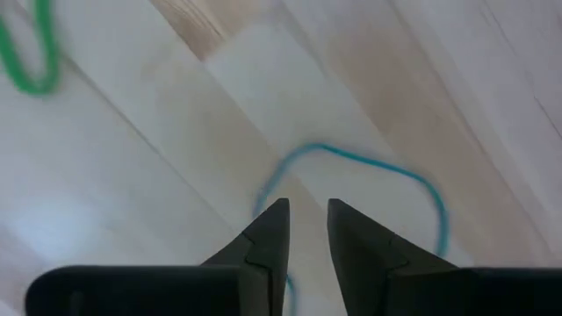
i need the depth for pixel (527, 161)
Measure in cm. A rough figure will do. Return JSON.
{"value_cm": 14}
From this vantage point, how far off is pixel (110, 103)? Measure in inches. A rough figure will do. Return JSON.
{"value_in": 5}
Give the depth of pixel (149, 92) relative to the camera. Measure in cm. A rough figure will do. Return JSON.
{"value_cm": 13}
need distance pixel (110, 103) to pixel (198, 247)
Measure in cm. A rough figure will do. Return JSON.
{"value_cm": 9}
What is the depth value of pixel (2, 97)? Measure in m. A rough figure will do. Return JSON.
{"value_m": 0.13}
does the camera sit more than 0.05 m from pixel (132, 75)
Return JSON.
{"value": true}
